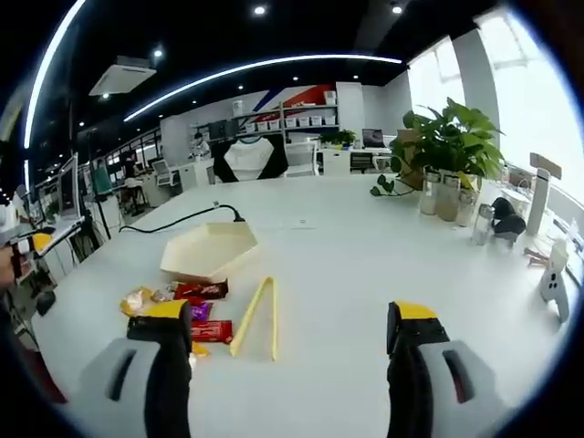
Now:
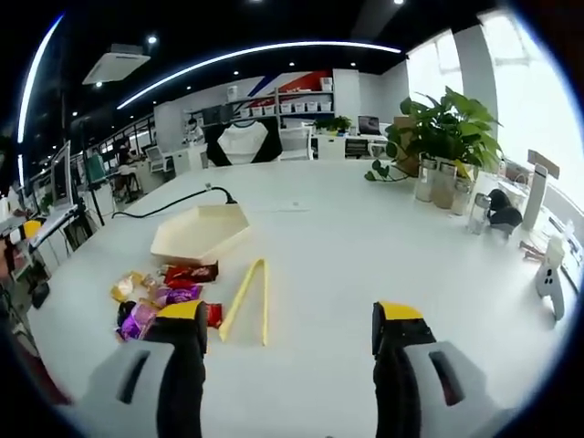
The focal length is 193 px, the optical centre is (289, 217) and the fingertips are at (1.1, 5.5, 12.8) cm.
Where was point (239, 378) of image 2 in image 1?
[249, 391]
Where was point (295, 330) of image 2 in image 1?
[303, 346]
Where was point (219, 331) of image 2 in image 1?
[230, 347]
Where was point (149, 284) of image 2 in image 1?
[159, 299]
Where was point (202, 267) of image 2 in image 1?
[212, 285]
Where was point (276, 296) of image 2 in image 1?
[285, 313]
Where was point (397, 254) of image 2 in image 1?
[402, 269]
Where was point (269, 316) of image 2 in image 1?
[278, 332]
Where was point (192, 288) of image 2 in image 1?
[203, 305]
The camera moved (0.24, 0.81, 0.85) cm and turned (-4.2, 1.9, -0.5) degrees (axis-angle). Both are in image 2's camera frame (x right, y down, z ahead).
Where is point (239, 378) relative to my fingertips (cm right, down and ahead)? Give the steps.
Match in image 1: (249, 391)
Lens distortion: too large to triangulate
Estimated depth ~ 13.3 cm
Right of the camera ~ -4.8 cm
Down from the camera ~ 15.5 cm
Offset = (right, down, depth) - fingertips = (-4.8, 15.5, 13.3) - (1.1, 5.5, 12.8) = (-5.9, 10.0, 0.5) cm
Between the fingers? no
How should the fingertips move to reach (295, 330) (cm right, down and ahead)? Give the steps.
Match in image 1: (303, 346)
Lens distortion: too large to triangulate
Estimated depth ~ 18.5 cm
Right of the camera ~ 0.6 cm
Down from the camera ~ 12.4 cm
Offset = (right, down, depth) - fingertips = (0.6, 12.4, 18.5) - (1.1, 5.5, 12.8) = (-0.5, 6.9, 5.7) cm
Between the fingers? no
